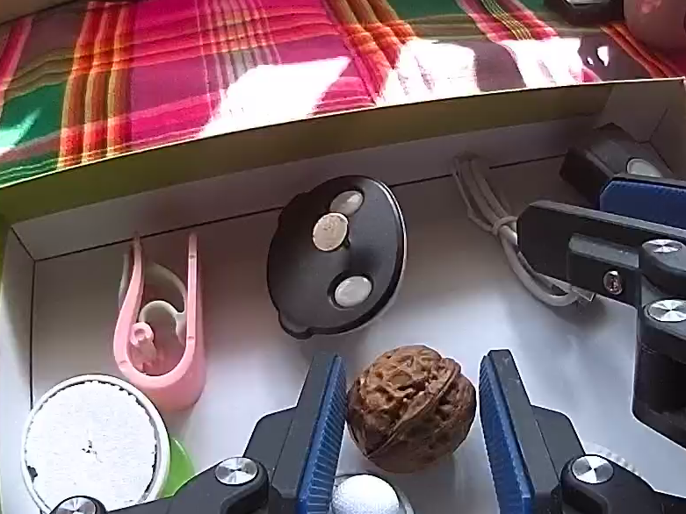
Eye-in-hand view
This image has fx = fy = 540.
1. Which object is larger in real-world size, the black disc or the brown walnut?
The black disc.
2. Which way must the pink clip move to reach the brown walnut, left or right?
Right.
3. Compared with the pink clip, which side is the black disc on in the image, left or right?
Right.
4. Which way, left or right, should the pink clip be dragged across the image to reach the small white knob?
Right.
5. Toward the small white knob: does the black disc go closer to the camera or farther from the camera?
Closer.
